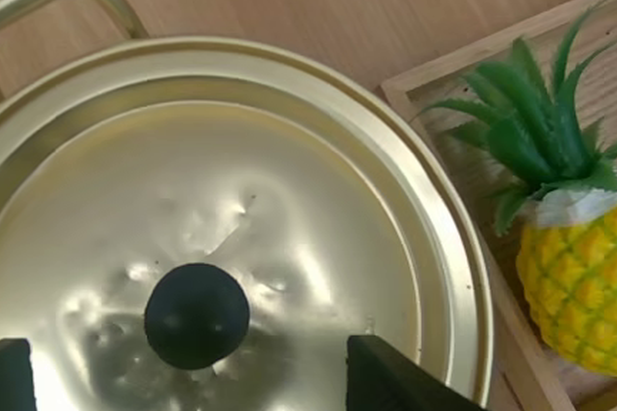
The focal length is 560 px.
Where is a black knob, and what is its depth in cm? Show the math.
Location: (196, 317)
Edges: (197, 263), (197, 370)
Span in pixels = 370 − 263 = 107 px
Real span ≈ 2.9 cm
Distance from the camera = focal length × real span ÷ span in pixels = 560 × 2.9 ÷ 107 = 15.2 cm
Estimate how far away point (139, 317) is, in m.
0.157
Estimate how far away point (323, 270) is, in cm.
16.3
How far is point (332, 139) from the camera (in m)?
0.173
